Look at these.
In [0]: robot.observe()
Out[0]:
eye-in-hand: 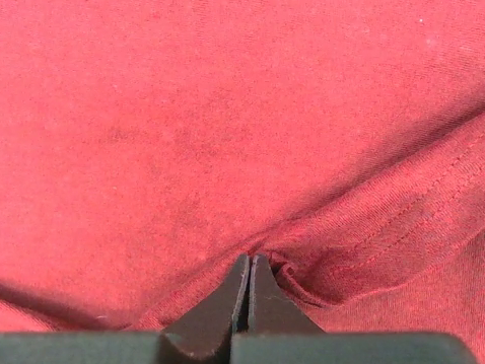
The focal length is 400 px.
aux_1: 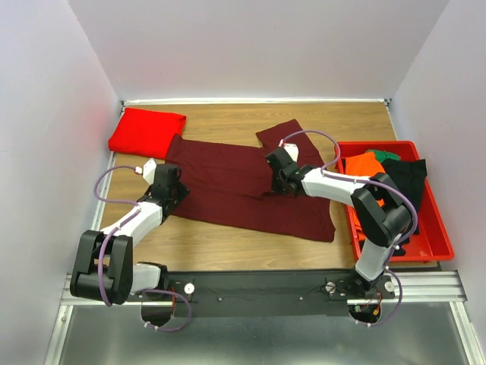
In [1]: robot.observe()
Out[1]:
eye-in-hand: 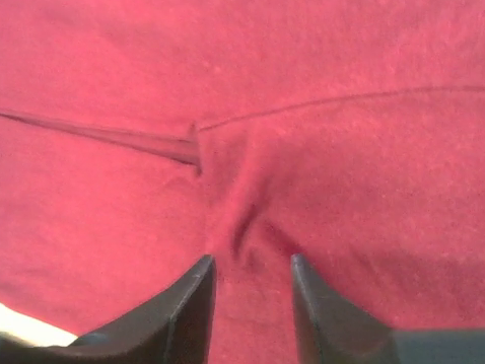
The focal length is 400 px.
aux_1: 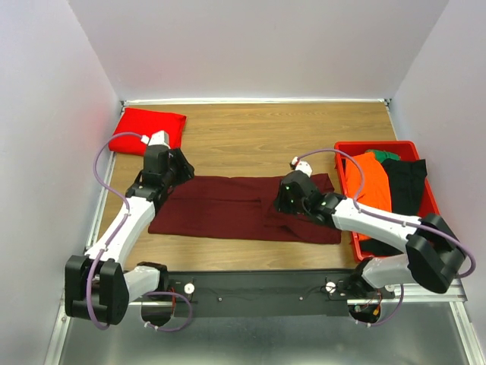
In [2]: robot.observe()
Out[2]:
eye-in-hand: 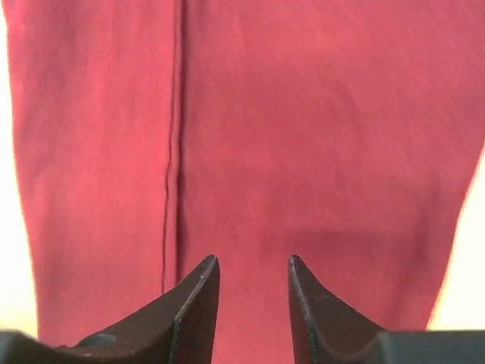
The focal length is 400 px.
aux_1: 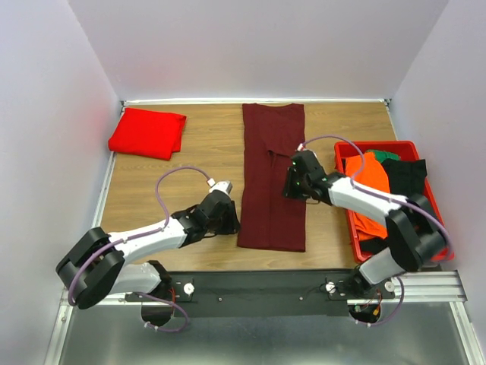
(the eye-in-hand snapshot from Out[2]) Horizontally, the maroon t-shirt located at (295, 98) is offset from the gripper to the right.
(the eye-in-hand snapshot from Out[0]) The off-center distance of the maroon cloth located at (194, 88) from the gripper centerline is 2 centimetres left.
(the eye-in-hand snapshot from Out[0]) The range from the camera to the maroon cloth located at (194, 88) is 15 centimetres.
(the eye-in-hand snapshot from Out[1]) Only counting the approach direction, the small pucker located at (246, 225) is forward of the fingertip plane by 5 centimetres.
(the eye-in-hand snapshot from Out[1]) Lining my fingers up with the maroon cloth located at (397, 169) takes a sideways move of 7 centimetres right.
